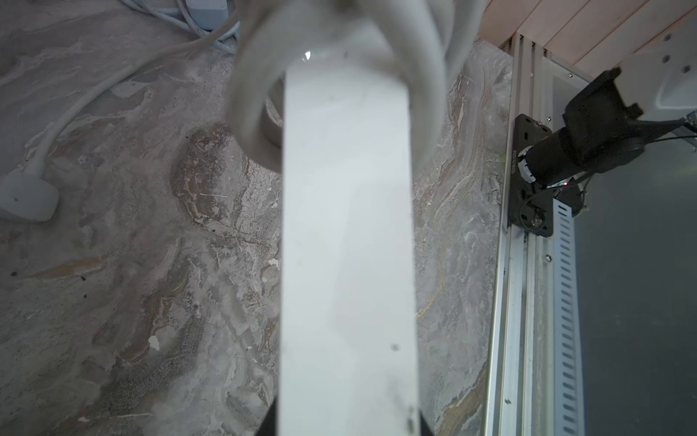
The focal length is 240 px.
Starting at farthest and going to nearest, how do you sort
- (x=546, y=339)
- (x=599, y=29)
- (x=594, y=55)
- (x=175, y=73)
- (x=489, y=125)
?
(x=594, y=55) > (x=599, y=29) > (x=489, y=125) > (x=546, y=339) > (x=175, y=73)

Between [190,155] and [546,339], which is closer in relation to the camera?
[190,155]

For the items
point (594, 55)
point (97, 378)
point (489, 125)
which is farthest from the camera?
point (594, 55)

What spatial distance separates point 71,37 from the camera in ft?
0.874

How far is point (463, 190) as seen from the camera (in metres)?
0.345

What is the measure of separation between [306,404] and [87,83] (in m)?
0.374

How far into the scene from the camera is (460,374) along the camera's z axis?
26.9cm

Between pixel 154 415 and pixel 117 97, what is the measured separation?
0.291 m

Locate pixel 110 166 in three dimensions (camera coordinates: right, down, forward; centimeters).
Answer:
(-22.7, -5.2, 23.9)

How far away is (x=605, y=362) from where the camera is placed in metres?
0.320

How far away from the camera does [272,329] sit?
0.234 meters

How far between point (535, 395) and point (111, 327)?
0.440 meters

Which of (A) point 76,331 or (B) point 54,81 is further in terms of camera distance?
(B) point 54,81

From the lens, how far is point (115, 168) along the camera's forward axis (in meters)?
0.240

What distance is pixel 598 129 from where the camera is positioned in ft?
0.892

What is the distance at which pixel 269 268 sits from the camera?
248 mm

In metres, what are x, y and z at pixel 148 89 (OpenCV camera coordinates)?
(-0.215, -0.138, 0.271)

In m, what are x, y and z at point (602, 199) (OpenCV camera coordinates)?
(0.441, -0.038, 0.413)

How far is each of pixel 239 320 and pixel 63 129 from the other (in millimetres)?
246

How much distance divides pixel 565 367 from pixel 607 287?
0.148 metres

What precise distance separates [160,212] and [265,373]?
6.91 inches

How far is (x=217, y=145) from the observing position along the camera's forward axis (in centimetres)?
27.2
